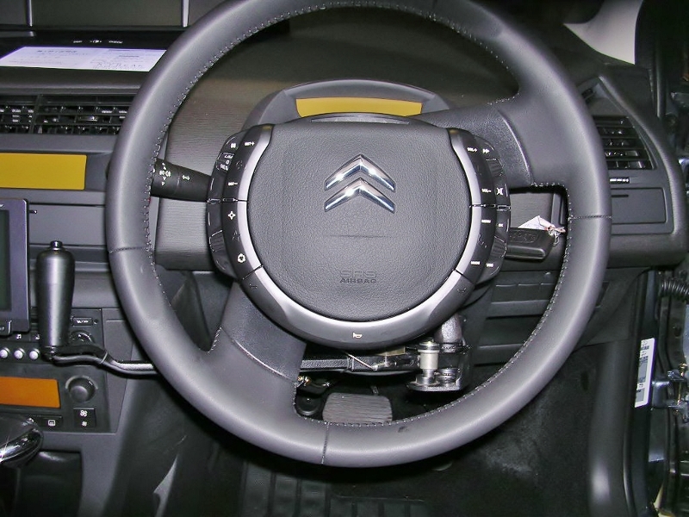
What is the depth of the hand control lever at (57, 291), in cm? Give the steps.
Endpoints: (55, 240), (54, 352)
Actual size ~ 9.8 cm
Apparent size = sqrt((55 - 54)**2 + (352 - 240)**2) = 112 px
Focal length ~ 760 px
Distance from the camera = focal length * actual size / apparent size = 760 * 9.8 / 112 = 66.5 cm
